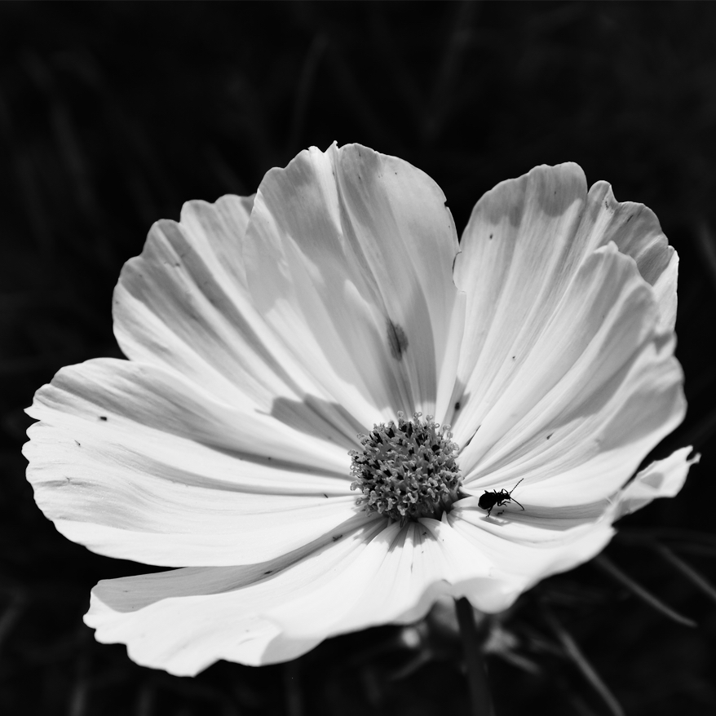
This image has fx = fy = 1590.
How far from the camera would you say the white petal near x=280, y=596 is (mm)?
Answer: 169 millimetres
How far from the camera would you say the yellow disc florets near x=406, y=469 is (mm)?
Answer: 177 millimetres
Hey, how wide's the yellow disc florets near x=406, y=469 (mm)?
Answer: 13 millimetres
Looking at this picture, how long is the white petal near x=280, y=596 (mm)?
Answer: 40 millimetres
